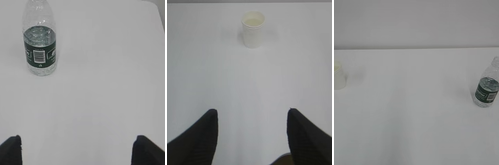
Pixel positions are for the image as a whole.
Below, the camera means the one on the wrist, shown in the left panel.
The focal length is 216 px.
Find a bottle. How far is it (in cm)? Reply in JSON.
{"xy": [39, 39], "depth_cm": 37.7}
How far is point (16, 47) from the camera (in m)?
0.492
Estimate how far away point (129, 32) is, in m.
0.565
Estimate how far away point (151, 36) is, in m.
0.564
